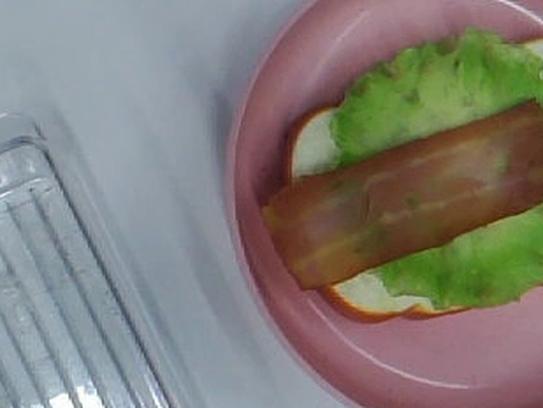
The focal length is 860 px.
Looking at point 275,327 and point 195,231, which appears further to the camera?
point 195,231

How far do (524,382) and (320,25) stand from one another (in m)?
0.178

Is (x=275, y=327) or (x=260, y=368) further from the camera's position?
(x=260, y=368)

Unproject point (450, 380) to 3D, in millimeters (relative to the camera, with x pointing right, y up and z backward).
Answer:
(78, -77, -375)

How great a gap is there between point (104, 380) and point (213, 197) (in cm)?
9.1

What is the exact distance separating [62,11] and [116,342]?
0.145 metres

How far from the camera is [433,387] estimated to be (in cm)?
37.3

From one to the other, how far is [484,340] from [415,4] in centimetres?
15.1

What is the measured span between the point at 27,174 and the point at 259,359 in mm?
127

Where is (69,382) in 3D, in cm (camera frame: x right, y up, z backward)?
(-8.5, -7.5, -36.4)

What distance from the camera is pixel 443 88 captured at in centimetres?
36.5

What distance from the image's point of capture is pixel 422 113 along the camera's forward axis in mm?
363

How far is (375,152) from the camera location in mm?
357

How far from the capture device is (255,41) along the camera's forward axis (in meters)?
0.390

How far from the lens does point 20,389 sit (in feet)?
1.187

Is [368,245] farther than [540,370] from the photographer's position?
No

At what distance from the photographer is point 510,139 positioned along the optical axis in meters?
0.358

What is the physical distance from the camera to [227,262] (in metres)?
0.377

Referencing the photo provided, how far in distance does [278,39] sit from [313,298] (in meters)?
0.110

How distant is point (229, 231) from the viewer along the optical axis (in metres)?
0.354

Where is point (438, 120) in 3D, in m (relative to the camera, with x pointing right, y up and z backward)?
(0.070, 0.035, -0.363)
